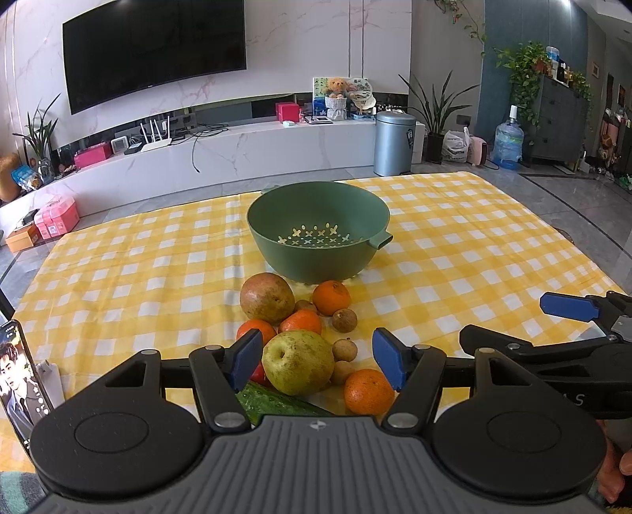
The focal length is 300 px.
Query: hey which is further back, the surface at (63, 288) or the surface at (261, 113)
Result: The surface at (261, 113) is further away.
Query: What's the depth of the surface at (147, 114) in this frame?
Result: Roughly 1.50m.
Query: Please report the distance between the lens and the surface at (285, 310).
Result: Roughly 0.31m from the viewpoint.
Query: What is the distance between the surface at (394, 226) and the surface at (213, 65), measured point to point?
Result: Roughly 1.60m.
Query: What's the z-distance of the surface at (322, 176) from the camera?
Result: Its depth is about 1.77m.
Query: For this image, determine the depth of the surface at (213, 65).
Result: Looks like 1.38m.
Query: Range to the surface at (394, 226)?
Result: The surface at (394, 226) sits about 0.51m away.
